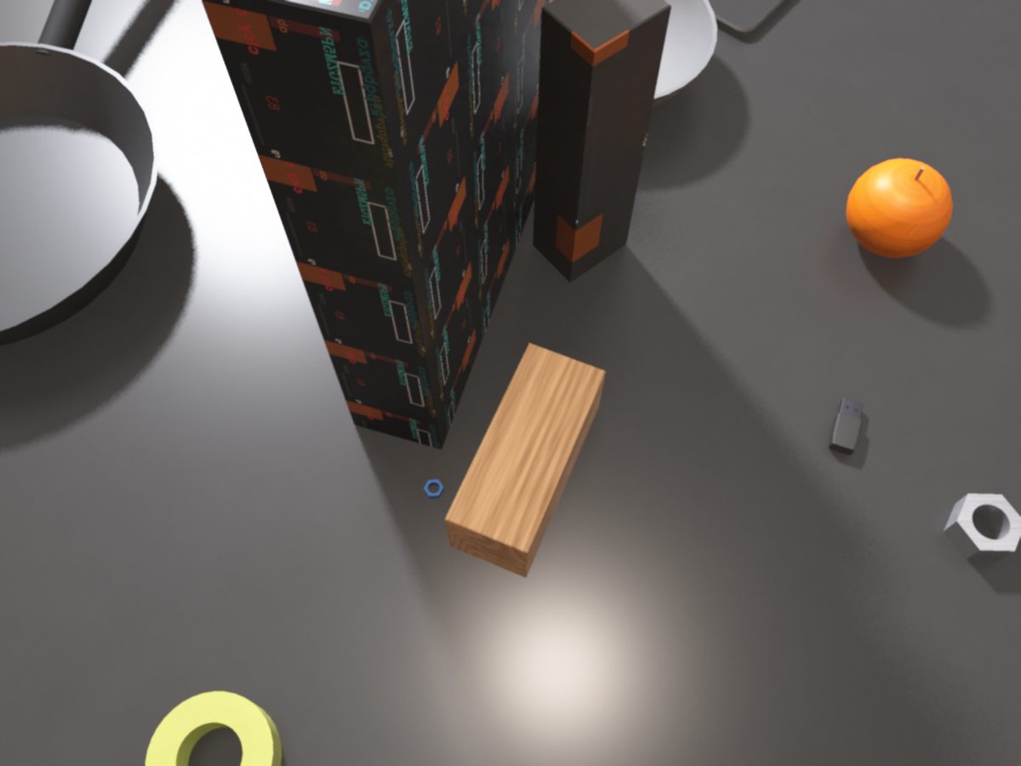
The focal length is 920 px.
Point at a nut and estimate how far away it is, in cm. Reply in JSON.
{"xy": [995, 516], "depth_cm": 50.9}
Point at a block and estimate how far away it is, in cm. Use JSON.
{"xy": [525, 460], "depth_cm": 48.4}
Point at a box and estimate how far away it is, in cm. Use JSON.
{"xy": [593, 124], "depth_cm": 46.6}
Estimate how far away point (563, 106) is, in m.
0.47
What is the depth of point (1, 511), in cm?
51.9
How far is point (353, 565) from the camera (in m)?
0.51
